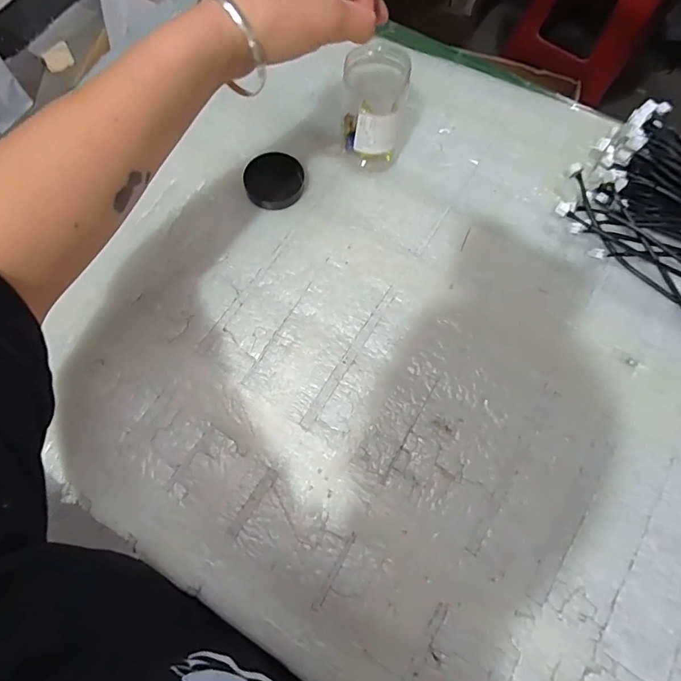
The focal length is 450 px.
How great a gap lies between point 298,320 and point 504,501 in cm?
22.1

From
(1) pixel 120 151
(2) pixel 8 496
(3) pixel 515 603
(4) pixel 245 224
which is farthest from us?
(4) pixel 245 224

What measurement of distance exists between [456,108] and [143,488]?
0.481 meters

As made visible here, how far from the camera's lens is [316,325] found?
39.7cm

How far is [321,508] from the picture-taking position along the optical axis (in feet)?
1.142

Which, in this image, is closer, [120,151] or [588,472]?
[120,151]

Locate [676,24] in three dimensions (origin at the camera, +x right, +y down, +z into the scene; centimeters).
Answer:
(106.3, -100.7, 149.1)

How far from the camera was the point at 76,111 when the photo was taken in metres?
0.229

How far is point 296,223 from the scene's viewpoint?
43.0cm

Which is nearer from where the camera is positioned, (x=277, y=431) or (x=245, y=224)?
(x=277, y=431)

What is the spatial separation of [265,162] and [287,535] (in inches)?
13.37

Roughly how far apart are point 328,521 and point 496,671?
14.9cm

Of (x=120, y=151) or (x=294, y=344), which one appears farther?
(x=294, y=344)

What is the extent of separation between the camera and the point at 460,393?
38.3 centimetres

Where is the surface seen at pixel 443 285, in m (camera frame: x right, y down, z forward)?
(0.093, -0.051, 0.415)

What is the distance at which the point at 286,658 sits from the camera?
0.316m

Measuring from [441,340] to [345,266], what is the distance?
110 millimetres

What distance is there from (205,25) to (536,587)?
0.425 m

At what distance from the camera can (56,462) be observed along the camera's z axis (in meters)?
0.351

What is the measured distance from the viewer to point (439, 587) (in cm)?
33.5

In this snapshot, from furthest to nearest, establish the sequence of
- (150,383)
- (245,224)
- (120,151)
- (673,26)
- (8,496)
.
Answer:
(673,26) > (245,224) > (150,383) > (120,151) > (8,496)

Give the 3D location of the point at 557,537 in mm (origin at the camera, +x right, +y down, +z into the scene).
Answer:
(162, 149, 351)

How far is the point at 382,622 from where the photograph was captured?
32.5 centimetres
